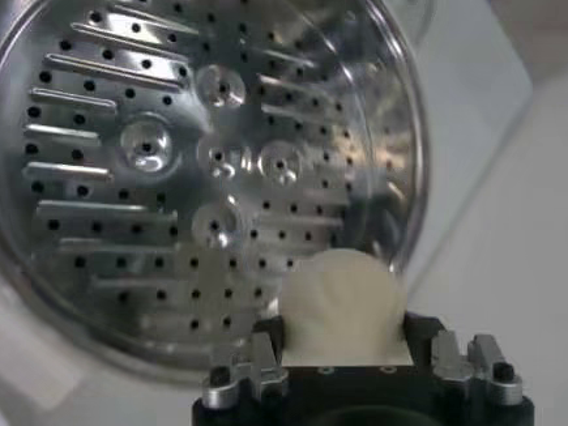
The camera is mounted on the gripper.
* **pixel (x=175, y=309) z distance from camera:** 0.321 meters
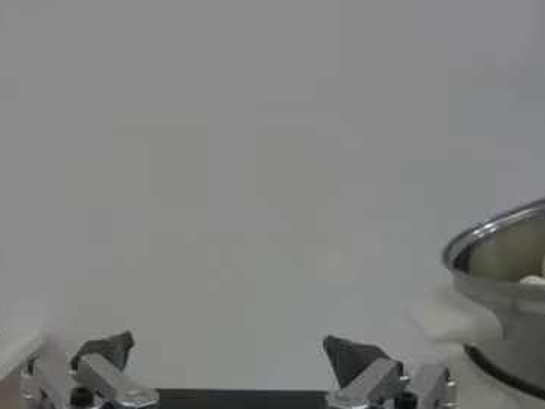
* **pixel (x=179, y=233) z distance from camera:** 0.669 meters
